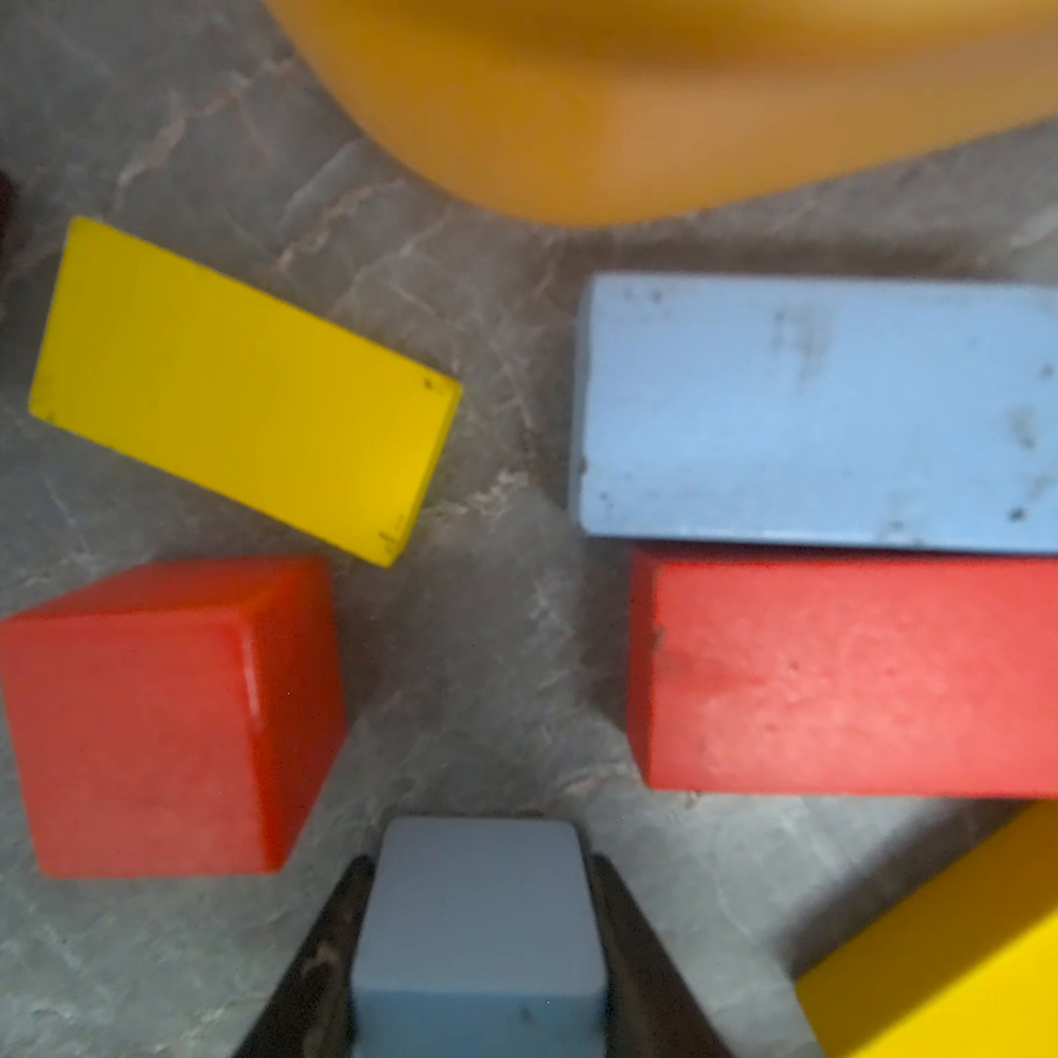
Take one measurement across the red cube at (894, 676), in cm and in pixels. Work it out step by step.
True size ~ 3.0 cm
Edges: (893, 794), (897, 555)
Size in the image = sqrt((897 - 893)**2 + (794 - 555)**2) = 239 px
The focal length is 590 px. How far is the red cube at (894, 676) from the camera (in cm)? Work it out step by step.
Depth = focal length * true size / size in the image = 590 * 3.0 / 239 = 7.4 cm
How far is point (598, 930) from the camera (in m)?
0.076
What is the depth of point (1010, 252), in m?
0.078
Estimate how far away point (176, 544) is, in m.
0.090
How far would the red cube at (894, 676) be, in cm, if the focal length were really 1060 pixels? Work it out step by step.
Depth = focal length * true size / size in the image = 1060 * 3.0 / 239 = 13.3 cm
